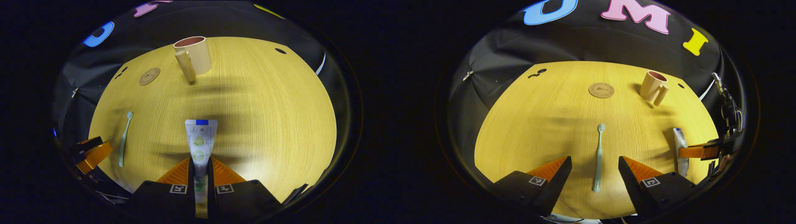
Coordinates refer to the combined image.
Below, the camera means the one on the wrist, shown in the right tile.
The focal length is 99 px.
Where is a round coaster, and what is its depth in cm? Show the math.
Location: (601, 90)
Endpoints: (588, 90), (614, 90)
Span in pixels = 614 - 588 = 26 px
Physical span ~ 9.4 cm
Depth = focal length * physical span / span in pixels = 99 * 9.4 / 26 = 35.8 cm
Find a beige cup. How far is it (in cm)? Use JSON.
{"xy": [652, 87], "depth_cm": 27.9}
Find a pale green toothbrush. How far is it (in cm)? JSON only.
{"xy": [598, 158], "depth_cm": 18.5}
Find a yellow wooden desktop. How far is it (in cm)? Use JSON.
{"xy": [547, 118], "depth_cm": 24.5}
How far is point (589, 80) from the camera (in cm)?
39.0
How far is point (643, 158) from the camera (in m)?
0.189
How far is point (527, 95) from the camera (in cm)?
29.9
